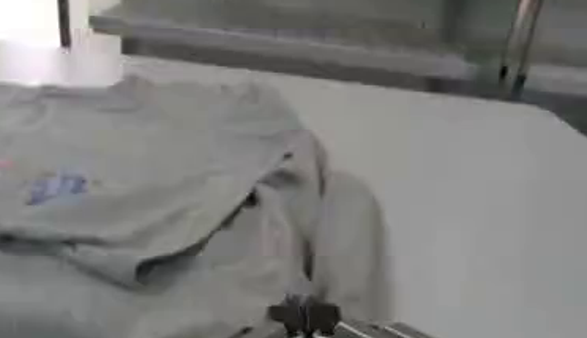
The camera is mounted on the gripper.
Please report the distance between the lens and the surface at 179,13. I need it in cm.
132.8 cm
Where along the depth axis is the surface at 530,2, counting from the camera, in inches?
42.5 in
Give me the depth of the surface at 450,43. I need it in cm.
144.7 cm
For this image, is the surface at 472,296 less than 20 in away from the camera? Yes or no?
Yes
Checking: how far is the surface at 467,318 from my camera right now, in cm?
29.1 cm
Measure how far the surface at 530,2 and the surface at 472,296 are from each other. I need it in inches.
37.4 in
